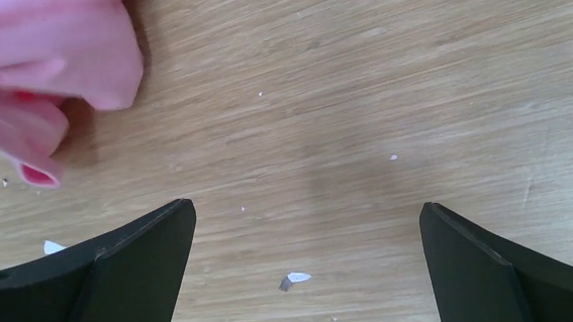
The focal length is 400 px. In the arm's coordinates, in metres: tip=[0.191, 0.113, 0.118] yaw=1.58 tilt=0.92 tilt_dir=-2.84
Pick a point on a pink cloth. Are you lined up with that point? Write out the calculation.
Pink cloth: pixel (62, 39)
Where the gripper would land if lowered straight down: (369, 193)
Error right in the image ≈ -0.209 m
Error up in the image ≈ 0.106 m
Image right, in the arm's axes = (cos(yaw), sin(yaw)) = (cos(1.58), sin(1.58)) = (-0.009, 1.000)
Image up, in the arm's axes = (-sin(yaw), cos(yaw)) = (-1.000, -0.009)
Move = error right × image right + error up × image up = -0.209 × (-0.009, 1.000) + 0.106 × (-1.000, -0.009) = (-0.104, -0.210) m
Target = tip + move = (0.191, 0.113) + (-0.104, -0.210) = (0.087, -0.097) m
Distance to move = √((-0.104)² + (-0.210)²) = 0.234 m
Lined up (within 0.02 m)? 0.234 ≥ 0.02, so no
